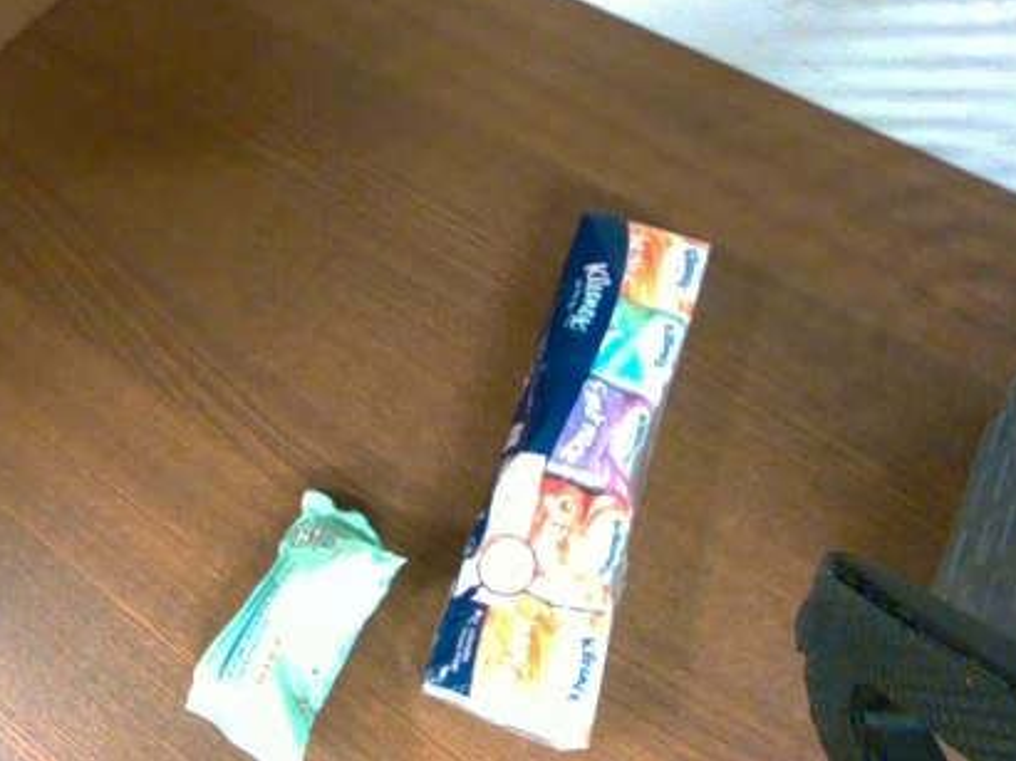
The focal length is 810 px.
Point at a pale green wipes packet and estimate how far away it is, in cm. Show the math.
Position in the image: (271, 663)
Opposite edges: (246, 602), (346, 658)
Size in the image = √((346 − 246)² + (658 − 602)²) = 115 px
Actual size ≈ 5.6 cm
Distance from the camera = focal length × actual size ÷ size in the image = 810 × 5.6 ÷ 115 = 39.4 cm
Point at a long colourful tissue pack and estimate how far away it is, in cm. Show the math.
Position in the image: (529, 611)
Opposite edges: (502, 462), (637, 495)
Size in the image = √((637 − 502)² + (495 − 462)²) = 139 px
Actual size ≈ 6.5 cm
Distance from the camera = focal length × actual size ÷ size in the image = 810 × 6.5 ÷ 139 = 37.9 cm
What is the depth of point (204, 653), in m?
0.405
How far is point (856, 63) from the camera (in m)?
0.527
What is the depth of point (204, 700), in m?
0.371
